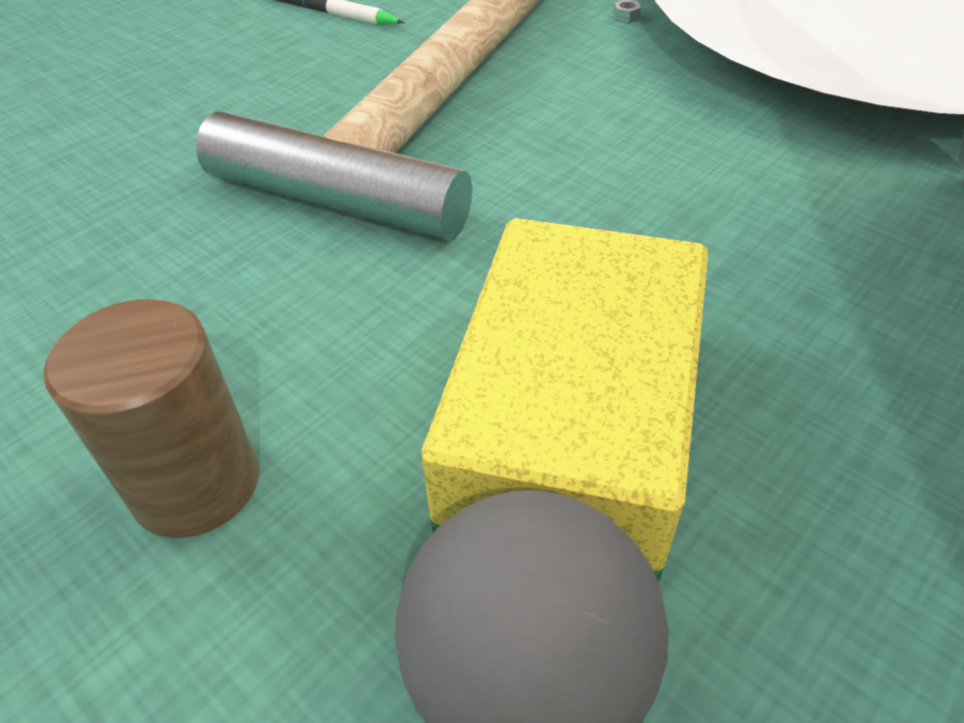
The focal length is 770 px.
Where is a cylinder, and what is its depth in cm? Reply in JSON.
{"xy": [155, 415], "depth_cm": 17.6}
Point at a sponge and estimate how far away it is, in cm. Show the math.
Pixel: (576, 379)
Opposite edges: (454, 363), (692, 415)
Apparent size = √((692 − 454)² + (415 − 363)²) = 244 px
Actual size ≈ 6.1 cm
Distance from the camera = focal length × actual size / apparent size = 770 × 6.1 / 244 = 19.2 cm
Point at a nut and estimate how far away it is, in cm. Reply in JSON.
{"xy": [627, 11], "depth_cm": 41.1}
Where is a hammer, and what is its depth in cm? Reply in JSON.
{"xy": [375, 123], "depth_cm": 31.0}
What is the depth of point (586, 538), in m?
0.148
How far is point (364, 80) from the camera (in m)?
0.381
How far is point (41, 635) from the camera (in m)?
0.194
